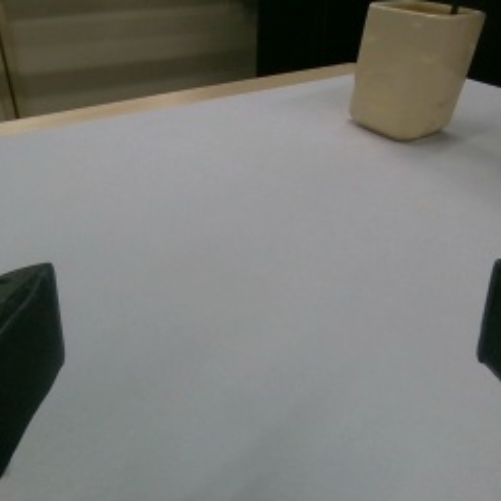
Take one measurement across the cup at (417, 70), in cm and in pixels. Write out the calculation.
Actual size: about 9.6 cm
Edge pixels: (359, 58), (464, 81)
Size in the image = sqrt((464 - 359)^2 + (81 - 58)^2) = 107 px
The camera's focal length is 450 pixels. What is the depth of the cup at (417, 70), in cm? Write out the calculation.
Distance from the camera = focal length * actual size / size in the image = 450 * 9.6 / 107 = 40.4 cm
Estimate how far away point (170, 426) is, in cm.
17.8
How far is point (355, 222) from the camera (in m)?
0.31
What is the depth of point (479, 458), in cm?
17.3
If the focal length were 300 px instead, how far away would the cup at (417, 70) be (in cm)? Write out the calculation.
Distance from the camera = focal length * actual size / size in the image = 300 * 9.6 / 107 = 26.9 cm
